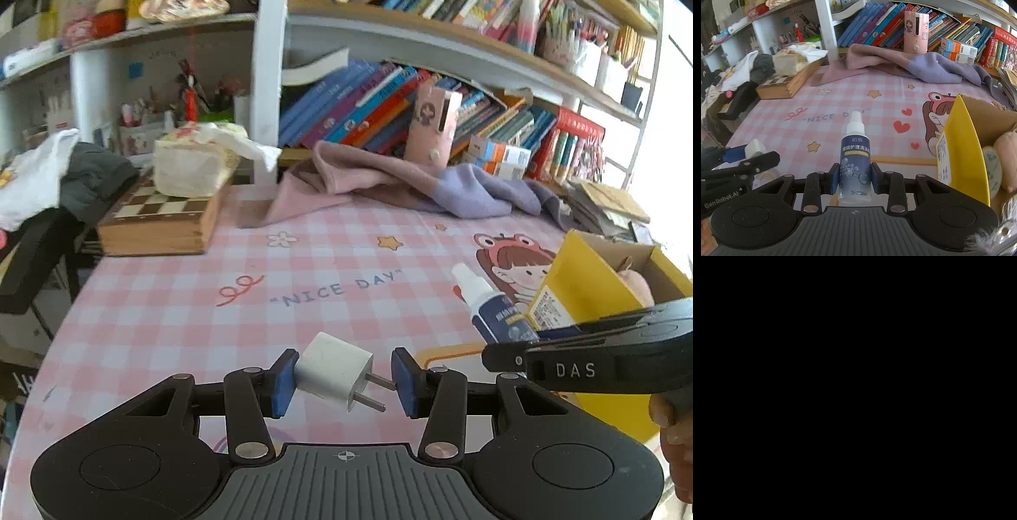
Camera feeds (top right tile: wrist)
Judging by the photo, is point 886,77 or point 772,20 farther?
point 772,20

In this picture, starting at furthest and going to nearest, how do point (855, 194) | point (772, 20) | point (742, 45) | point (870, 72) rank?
point (742, 45) > point (772, 20) > point (870, 72) > point (855, 194)

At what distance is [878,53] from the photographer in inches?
15.49

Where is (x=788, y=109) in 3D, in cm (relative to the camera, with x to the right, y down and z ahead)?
(-17.8, -5.8, 37.1)

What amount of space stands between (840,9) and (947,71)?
0.54 metres

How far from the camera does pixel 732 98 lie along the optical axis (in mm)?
468

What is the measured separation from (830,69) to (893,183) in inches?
16.11

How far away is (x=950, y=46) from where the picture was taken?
362mm

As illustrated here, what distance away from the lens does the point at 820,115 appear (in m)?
0.34

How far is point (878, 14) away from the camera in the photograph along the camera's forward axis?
0.41 m

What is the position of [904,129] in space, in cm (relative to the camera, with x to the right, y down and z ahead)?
(10.1, -0.3, 28.2)

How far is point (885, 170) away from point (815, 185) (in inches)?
6.88

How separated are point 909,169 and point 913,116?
129 mm

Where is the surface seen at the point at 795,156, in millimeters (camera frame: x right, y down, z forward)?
(-113, 49, 270)

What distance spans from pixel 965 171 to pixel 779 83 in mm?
469

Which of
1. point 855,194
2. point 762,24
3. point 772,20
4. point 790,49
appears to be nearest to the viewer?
point 855,194

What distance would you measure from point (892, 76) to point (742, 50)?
42.86 inches

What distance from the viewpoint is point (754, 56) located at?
0.48 meters

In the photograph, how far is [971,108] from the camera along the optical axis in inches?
6.45

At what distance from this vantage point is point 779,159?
156mm

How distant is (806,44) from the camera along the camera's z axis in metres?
0.40

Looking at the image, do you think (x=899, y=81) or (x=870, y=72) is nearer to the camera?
(x=899, y=81)

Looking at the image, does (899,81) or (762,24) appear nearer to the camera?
(899,81)
